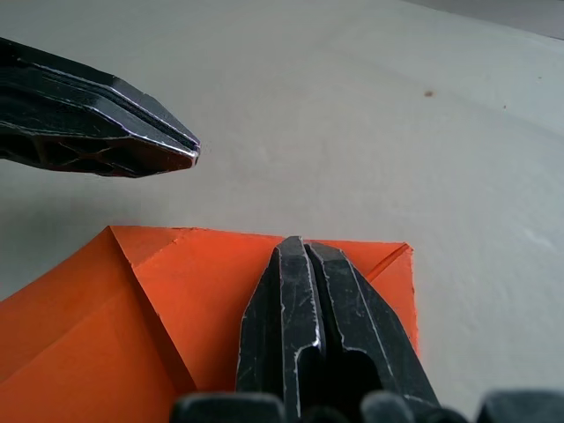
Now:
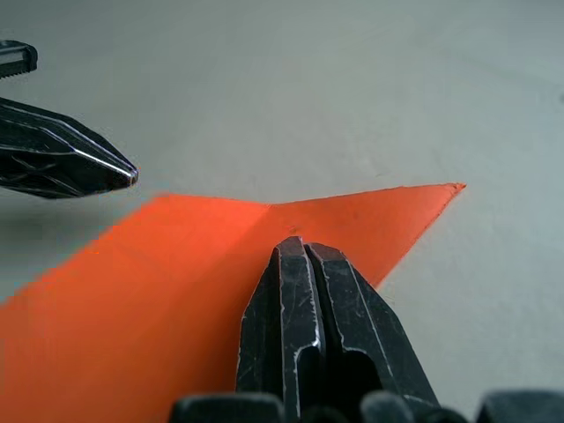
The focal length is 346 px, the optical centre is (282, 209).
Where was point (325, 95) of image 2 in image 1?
[235, 86]
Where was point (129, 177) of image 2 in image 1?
moved
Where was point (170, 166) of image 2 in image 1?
hidden
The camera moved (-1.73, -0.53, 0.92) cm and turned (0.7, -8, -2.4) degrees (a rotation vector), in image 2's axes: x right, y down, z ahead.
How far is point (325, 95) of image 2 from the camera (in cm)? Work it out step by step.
In image 1: (235, 86)
Lens distortion: small
Corrected for the turn = (235, 86) rotated by (-0.7, 8, 2.4) degrees = (289, 91)
Disparity in x = 289 - 325 = -36 px
Pixels from centre = 289 - 282 = 7 px
Depth = (focal length × move right - pixels from centre × move ahead) / disparity = (346 × (-1.73) - 7 × 0.92) / (-36) = (-598.58 - 6.44) / (-36) = -605.02 / (-36) = 16.8 cm
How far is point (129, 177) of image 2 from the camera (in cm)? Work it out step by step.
In image 1: it moved, so can't triangulate
Depth ≈ 11.5 cm
